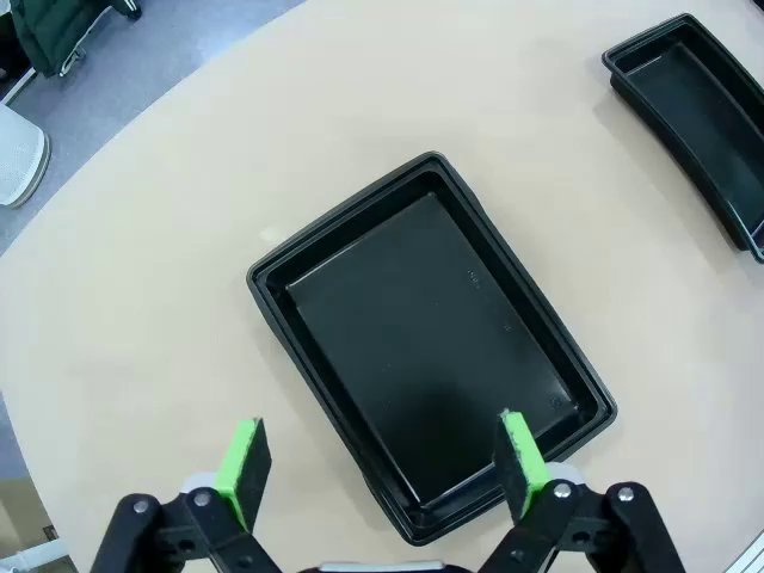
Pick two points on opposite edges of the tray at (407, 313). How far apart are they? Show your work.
Actual span ≈ 13.2 cm
Opposite edges: (328, 414), (529, 279)
Apparent span = √((529 − 328)² + (414 − 279)²) = 242 px
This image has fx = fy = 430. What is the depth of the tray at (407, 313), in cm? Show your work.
Depth = focal length × actual span ÷ apparent span = 430 × 13.2 ÷ 242 = 23.5 cm
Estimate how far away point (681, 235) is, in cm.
25.0
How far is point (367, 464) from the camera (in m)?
0.224
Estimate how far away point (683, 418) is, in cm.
22.9
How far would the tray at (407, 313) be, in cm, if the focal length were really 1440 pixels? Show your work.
Depth = focal length × actual span ÷ apparent span = 1440 × 13.2 ÷ 242 = 78.5 cm
